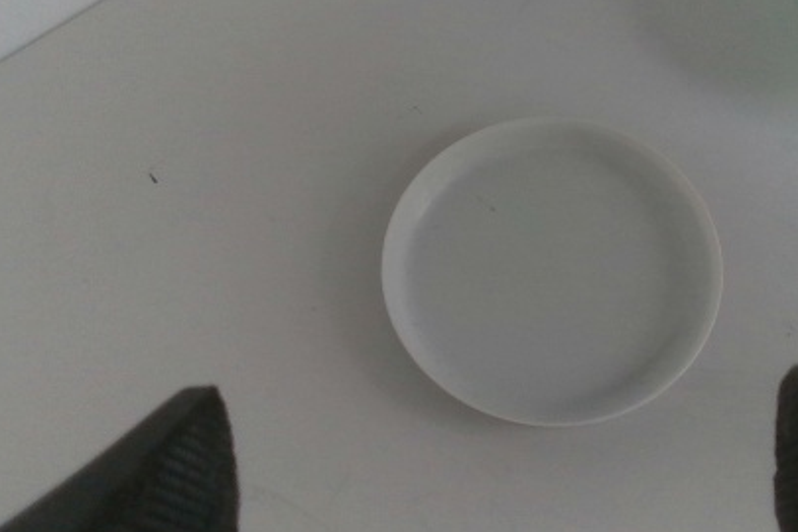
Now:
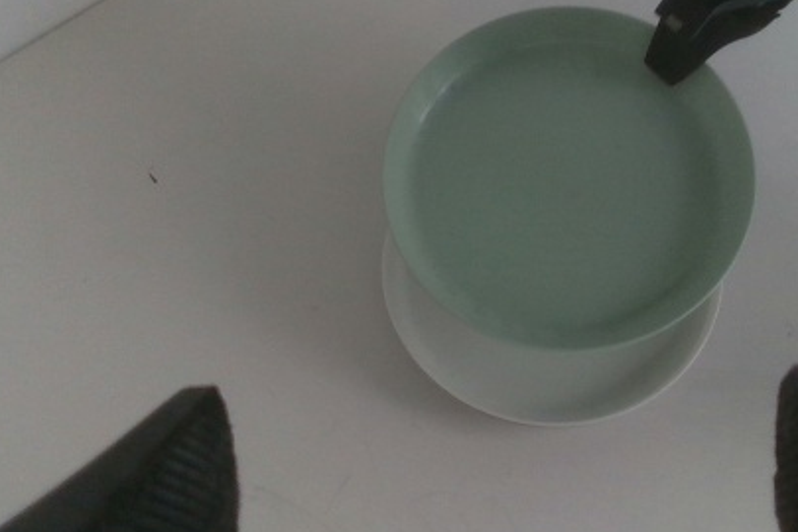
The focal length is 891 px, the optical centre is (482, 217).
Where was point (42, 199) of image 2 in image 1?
[42, 199]
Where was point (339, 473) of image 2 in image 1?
[339, 473]
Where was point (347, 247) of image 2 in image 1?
[347, 247]
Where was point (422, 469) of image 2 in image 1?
[422, 469]
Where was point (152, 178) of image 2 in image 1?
[152, 178]
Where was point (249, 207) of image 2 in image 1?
[249, 207]
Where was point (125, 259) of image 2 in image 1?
[125, 259]
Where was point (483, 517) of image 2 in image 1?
[483, 517]
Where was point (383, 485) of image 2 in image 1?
[382, 485]
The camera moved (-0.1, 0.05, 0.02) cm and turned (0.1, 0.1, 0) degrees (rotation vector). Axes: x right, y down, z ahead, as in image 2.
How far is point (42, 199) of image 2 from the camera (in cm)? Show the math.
Match in image 1: (42, 199)
Lens distortion: small
Without the rotation = (42, 199) rotated by (-0.1, -0.1, 0) degrees = (40, 201)
Disparity in x = 40 − 42 = -2 px, too small to triangulate
Depth by eye ≈ 55.1 cm
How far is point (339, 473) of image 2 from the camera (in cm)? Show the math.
Match in image 1: (339, 473)
Lens distortion: small
Without the rotation = (339, 473) rotated by (-0.1, -0.1, 0) degrees = (337, 475)
Disparity in x = 337 − 339 = -2 px, too small to triangulate
Depth by eye ≈ 46.3 cm
